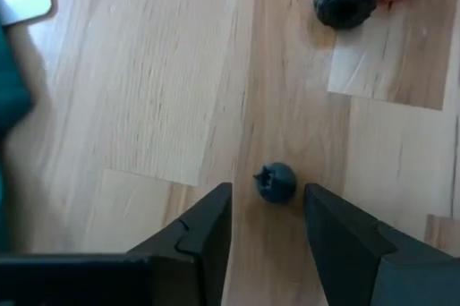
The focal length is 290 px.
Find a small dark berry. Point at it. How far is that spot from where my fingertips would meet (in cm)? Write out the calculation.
Where the fingertips would meet: at (274, 198), depth ≈ 11.0 cm
Small dark berry: at (274, 181), depth ≈ 10.7 cm
Ahead = object depth - fingertip depth = 10.7 - 11.0 = -0.3 cm
Right of the fingertips ≈ 0.0 cm
Down from the fingertips ≈ -0.7 cm
Distance = √(ahead² + right² + down²) = √((-0.3)² + 0.0² + (-0.7)²) = 0.8 cm
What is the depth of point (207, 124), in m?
0.12
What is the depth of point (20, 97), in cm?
12.8
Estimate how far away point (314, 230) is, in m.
0.09
